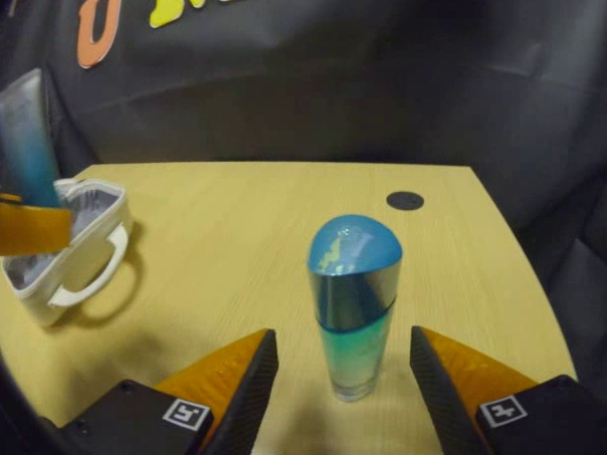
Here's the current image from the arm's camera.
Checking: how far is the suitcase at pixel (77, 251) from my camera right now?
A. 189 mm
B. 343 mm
B
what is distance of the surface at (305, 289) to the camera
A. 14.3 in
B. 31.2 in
A
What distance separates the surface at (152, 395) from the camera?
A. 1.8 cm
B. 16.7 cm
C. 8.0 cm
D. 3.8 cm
C
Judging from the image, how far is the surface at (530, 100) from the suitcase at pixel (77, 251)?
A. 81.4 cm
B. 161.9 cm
A
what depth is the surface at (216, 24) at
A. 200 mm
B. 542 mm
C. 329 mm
B
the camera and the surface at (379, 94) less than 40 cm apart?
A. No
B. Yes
A
